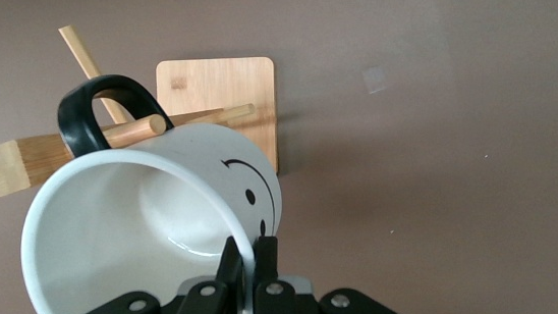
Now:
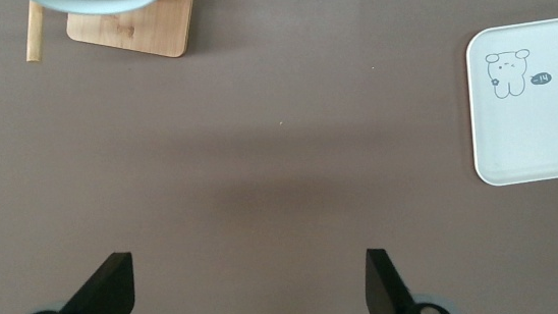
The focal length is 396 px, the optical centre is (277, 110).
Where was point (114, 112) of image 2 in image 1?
hidden
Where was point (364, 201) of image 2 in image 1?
[509, 309]
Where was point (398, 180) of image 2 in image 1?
[547, 280]
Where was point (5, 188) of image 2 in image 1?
out of view
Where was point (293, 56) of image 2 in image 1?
[393, 158]
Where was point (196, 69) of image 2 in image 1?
[291, 189]
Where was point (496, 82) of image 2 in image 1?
out of view
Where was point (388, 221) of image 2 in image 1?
out of view
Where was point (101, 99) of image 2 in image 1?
hidden
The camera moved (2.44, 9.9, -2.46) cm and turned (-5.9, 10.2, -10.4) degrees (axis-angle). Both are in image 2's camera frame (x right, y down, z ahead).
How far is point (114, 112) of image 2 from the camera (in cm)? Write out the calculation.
Match in image 1: hidden, so can't triangulate
Estimated depth ≈ 55.0 cm
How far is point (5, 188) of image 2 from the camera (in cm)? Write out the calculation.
Match in image 1: out of view, so can't triangulate
Estimated depth ≈ 56.7 cm
